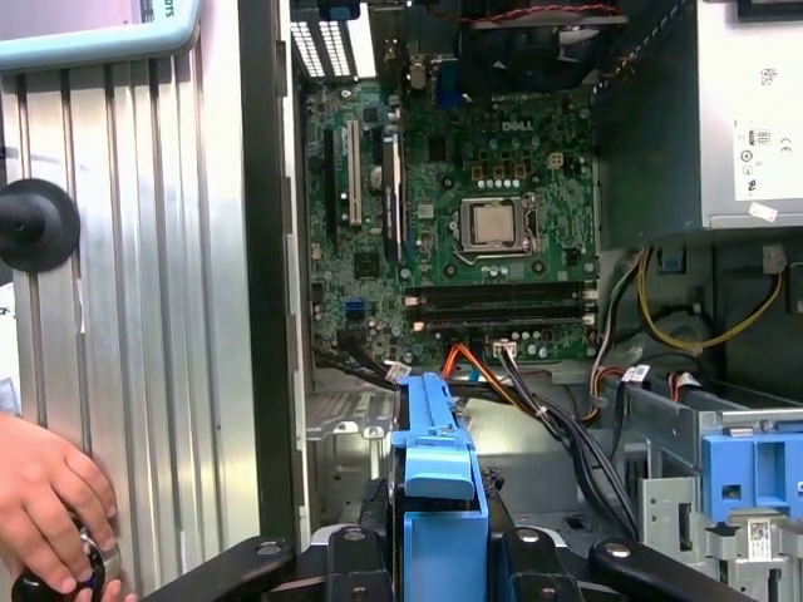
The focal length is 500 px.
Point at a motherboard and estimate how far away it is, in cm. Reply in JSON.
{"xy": [453, 231], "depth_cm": 42.0}
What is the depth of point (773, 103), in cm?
28.0
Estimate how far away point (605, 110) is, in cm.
41.2
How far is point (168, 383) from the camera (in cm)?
44.3
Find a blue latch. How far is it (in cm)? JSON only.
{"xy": [754, 470], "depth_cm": 27.1}
